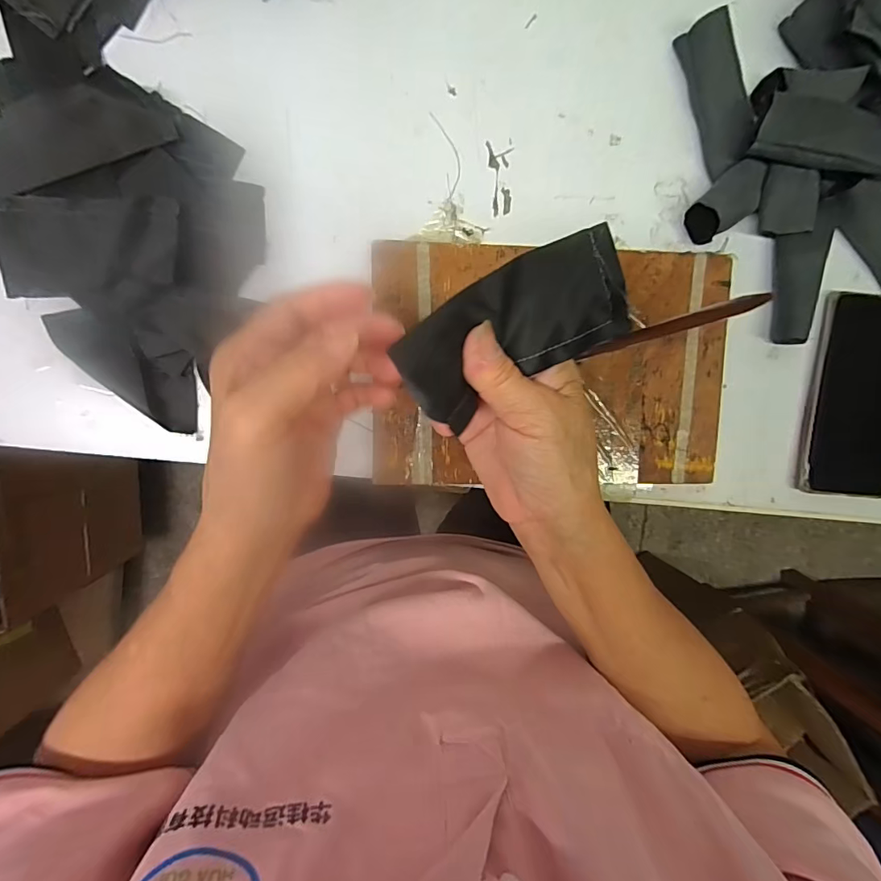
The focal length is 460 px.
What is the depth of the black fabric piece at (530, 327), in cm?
20.8
